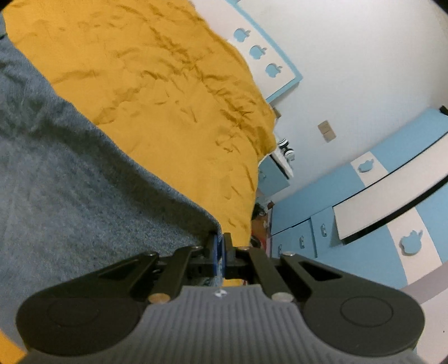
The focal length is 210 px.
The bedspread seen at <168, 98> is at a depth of 19.9 inches.
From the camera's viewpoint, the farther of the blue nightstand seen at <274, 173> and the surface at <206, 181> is the blue nightstand seen at <274, 173>.
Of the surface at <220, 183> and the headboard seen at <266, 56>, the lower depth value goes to the surface at <220, 183>.
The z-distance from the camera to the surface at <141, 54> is 20.3 inches.
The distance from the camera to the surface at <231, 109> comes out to 31.1 inches.
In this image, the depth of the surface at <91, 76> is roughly 12.9 inches.
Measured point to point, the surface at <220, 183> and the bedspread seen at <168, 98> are 10.5 inches apart.
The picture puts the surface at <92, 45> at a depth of 14.4 inches.
